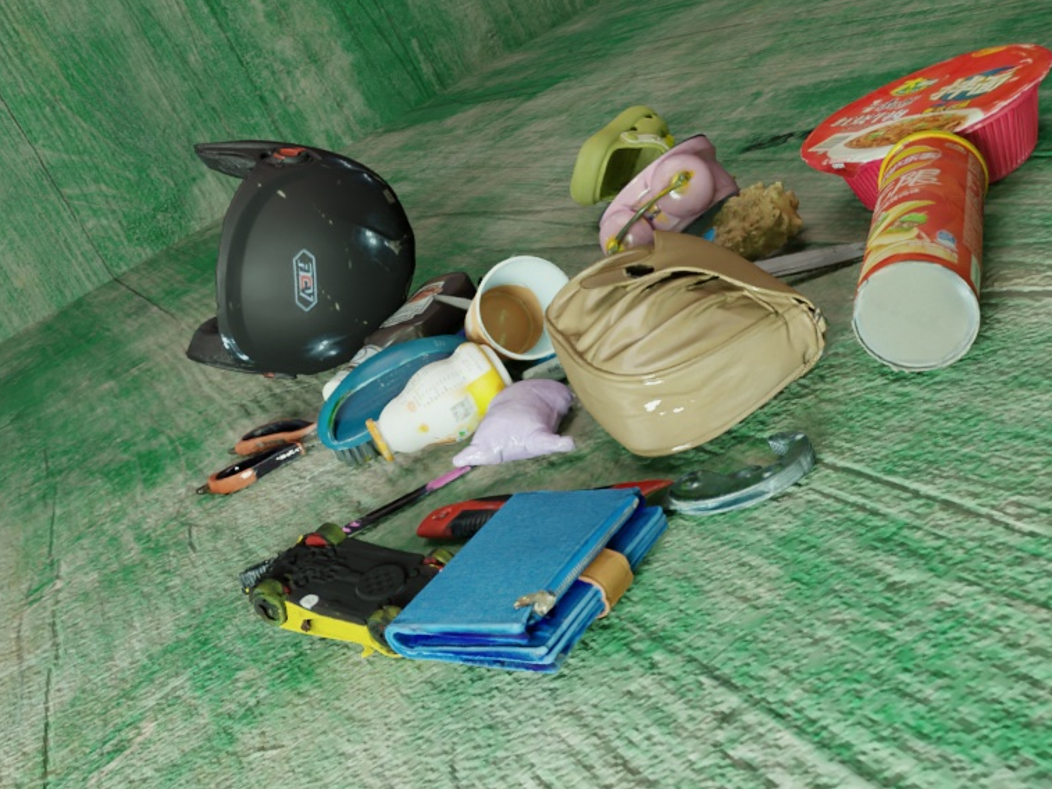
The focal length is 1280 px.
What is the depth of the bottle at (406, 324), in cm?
119.2
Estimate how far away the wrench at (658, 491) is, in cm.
74.9
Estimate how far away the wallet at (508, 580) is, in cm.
67.3
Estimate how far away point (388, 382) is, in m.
0.98
